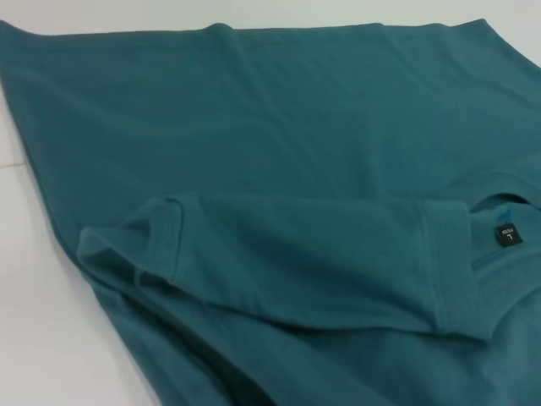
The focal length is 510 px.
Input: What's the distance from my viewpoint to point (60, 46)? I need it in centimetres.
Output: 39.5
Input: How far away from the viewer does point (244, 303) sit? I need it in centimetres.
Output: 24.5
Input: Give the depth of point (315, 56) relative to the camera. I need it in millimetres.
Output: 479
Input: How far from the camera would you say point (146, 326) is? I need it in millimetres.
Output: 237
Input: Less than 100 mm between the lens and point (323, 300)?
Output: No
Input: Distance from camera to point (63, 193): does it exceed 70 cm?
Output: No
